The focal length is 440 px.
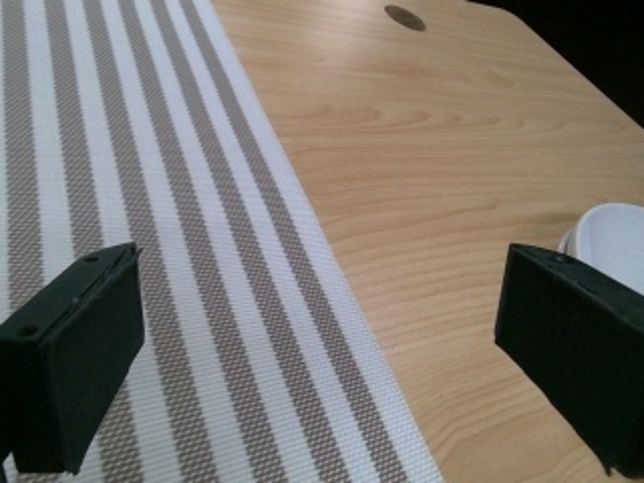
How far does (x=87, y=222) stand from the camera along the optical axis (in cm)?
17.3

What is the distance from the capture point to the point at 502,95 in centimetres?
43.2

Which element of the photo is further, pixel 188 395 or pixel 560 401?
pixel 188 395

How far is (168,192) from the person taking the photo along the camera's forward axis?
200mm

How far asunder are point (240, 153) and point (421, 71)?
23.1 cm

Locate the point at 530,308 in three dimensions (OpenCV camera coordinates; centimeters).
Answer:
(4.1, 1.3, 9.1)

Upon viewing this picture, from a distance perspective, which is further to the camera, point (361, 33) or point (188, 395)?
point (361, 33)

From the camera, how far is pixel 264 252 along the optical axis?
0.664ft

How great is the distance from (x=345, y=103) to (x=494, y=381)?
203 mm

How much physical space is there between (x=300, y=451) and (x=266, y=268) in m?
0.077

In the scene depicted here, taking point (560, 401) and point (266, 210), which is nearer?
point (560, 401)

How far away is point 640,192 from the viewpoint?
41.3 centimetres

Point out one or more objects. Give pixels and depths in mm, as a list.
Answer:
- placemat (105, 182): 190 mm
- plate (640, 242): 322 mm

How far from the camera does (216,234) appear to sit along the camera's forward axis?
19.7 centimetres

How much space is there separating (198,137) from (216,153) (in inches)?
0.57

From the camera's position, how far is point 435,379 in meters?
0.198

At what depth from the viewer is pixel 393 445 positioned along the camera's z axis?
0.560 feet

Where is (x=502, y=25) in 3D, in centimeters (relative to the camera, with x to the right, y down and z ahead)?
(22.6, -27.4, 57.3)
